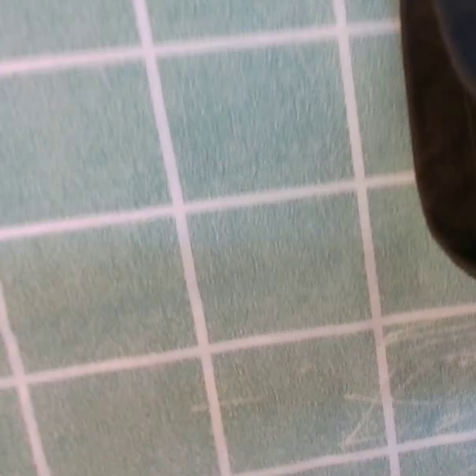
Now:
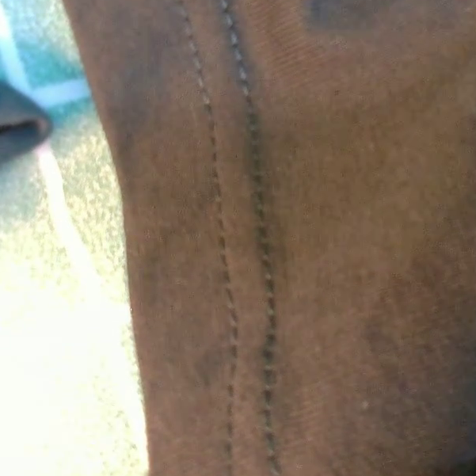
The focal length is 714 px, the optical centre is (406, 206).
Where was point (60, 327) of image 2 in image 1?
out of view
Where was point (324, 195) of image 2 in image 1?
out of view
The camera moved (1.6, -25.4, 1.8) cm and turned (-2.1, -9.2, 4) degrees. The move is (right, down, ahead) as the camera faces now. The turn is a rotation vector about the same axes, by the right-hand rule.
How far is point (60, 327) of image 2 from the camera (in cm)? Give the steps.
Same point in image 1: out of view, so can't triangulate
Depth ≈ 11.9 cm
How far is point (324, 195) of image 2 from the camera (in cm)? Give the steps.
Same point in image 1: out of view, so can't triangulate
Depth ≈ 10.3 cm
